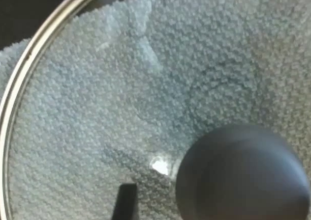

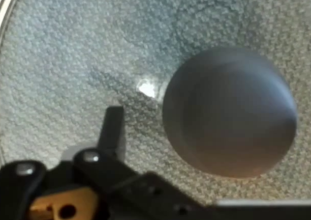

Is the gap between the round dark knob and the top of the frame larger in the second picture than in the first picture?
No.
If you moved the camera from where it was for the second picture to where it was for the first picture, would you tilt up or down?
Up.
